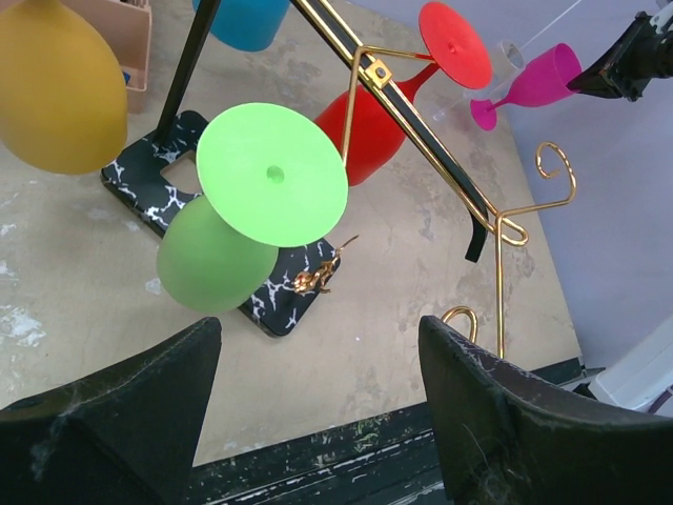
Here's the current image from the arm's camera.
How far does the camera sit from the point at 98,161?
11.5in.
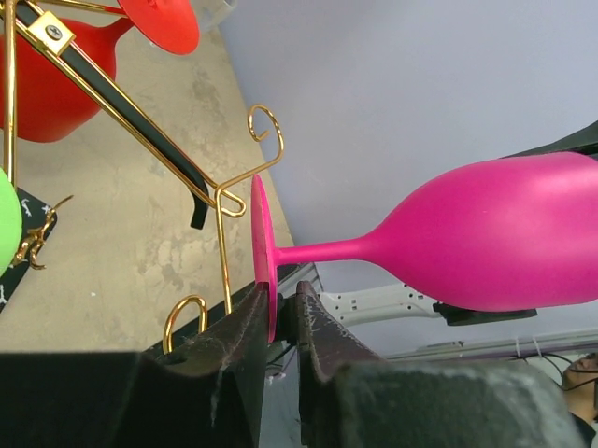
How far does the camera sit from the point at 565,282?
6.1in.
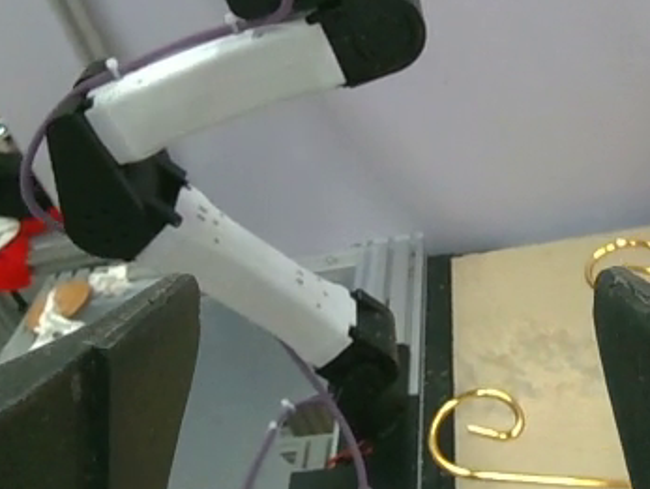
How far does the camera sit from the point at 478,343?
32.1in.
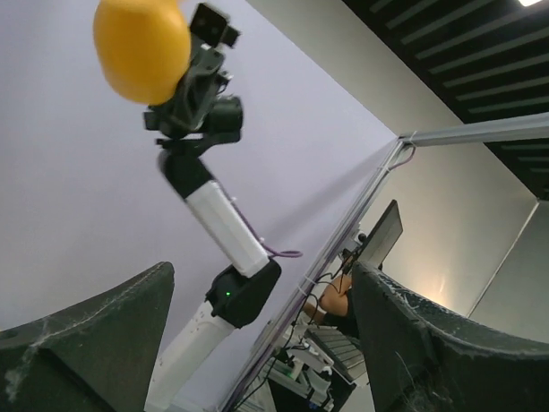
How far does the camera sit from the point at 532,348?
1.8in.
